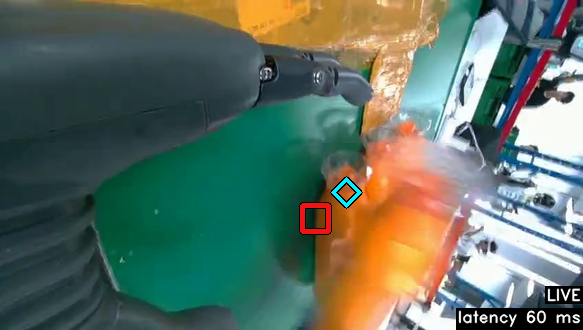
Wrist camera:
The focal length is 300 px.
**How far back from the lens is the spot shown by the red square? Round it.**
approx. 41 centimeters

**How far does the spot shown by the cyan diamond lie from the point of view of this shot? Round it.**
approx. 37 centimeters

